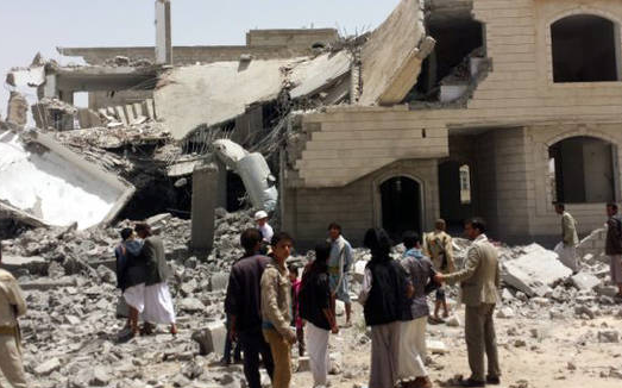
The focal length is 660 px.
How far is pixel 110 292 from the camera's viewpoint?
11.3 meters

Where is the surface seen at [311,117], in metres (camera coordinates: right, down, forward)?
(0.00, -1.73, 14.97)

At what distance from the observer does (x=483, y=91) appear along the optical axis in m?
15.4

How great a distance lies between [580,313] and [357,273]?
3.62 meters

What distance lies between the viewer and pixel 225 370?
274 inches

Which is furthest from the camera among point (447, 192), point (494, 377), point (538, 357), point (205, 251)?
point (447, 192)

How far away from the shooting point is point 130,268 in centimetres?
843

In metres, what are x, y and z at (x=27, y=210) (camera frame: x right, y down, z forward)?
(-6.72, 0.38, 15.88)

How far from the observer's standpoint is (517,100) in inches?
610

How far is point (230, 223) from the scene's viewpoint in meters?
15.7

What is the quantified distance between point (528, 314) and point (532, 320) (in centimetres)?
37

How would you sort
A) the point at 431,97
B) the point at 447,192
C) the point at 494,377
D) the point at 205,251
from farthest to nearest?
1. the point at 447,192
2. the point at 431,97
3. the point at 205,251
4. the point at 494,377

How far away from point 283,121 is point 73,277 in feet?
24.9

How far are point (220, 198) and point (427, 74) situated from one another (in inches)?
265

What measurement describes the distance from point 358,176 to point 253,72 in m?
7.50

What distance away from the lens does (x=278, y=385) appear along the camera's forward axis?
521 cm

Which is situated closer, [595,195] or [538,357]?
[538,357]

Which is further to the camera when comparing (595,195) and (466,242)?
(595,195)

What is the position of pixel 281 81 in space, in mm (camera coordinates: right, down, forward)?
(-894, -3376, 19867)

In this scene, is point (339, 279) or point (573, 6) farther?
point (573, 6)

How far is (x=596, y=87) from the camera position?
1558 cm

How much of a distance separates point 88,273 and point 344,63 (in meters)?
9.06

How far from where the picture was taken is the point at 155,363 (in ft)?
24.9
